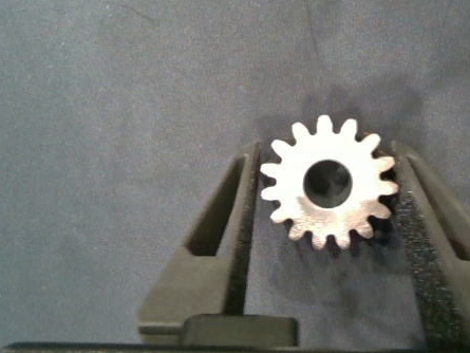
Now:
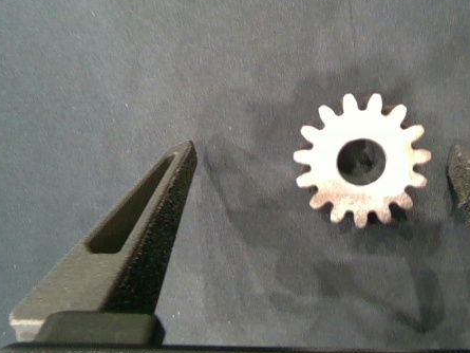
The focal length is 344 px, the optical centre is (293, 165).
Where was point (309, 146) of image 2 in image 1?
[278, 162]
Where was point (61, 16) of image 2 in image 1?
[34, 48]
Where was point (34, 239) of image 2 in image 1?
[17, 267]
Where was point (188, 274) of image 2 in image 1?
hidden
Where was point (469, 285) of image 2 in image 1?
hidden
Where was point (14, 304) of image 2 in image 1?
out of view
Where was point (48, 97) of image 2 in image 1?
[24, 127]
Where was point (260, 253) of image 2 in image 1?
hidden
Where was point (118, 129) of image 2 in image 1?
[93, 154]
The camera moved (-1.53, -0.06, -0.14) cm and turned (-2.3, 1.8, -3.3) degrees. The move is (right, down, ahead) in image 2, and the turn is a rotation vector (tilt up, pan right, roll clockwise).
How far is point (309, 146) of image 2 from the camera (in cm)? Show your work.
Same point in image 1: (278, 162)
Lens distortion: small
Corrected for the turn = (278, 162) rotated by (2.3, -1.8, 3.3) degrees = (268, 147)
Parallax in x = 268 - 309 = -41 px
Pixels from centre = 268 - 293 = -25 px
Depth = (focal length * move right - pixels from centre * move ahead) / parallax = (344 * (-1.53) - (-25) * (-0.14)) / (-41) = (-526.32 - 3.5) / (-41) = -529.82 / (-41) = 12.9 cm
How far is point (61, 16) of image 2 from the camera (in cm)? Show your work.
Same point in image 1: (34, 48)
Lens distortion: small
Corrected for the turn = (34, 48) rotated by (2.3, -1.8, 3.3) degrees = (20, 14)
Parallax in x = 20 - 61 = -41 px
Pixels from centre = 20 - 293 = -273 px
Depth = (focal length * move right - pixels from centre * move ahead) / parallax = (344 * (-1.53) - (-273) * (-0.14)) / (-41) = (-526.32 - 38.22) / (-41) = -564.54 / (-41) = 13.8 cm
